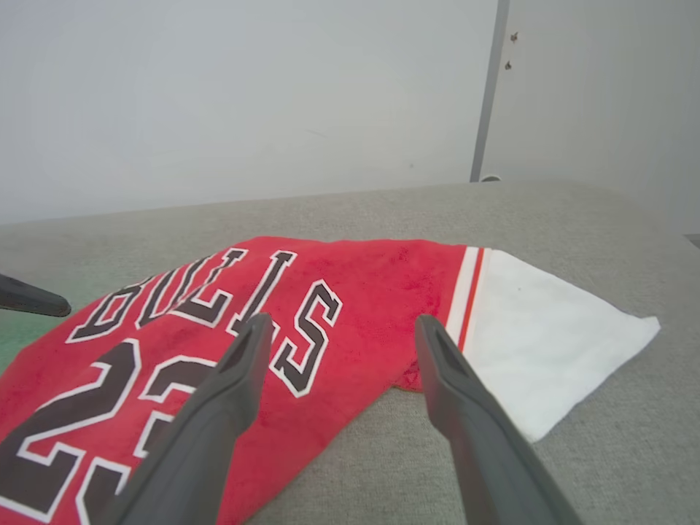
Can you tell if point 636,17 is closer to the camera than point 530,388? Reply YES or NO.

NO

I want to know how far point 235,420 is from the camera.

about 79 mm

Point 693,356 or point 98,249, farther from camera?

point 98,249

I want the one farther from the camera, point 303,21 or point 572,289.

point 303,21

In three-dimensional space, how far apart are point 636,17 and point 693,356?

about 552 mm

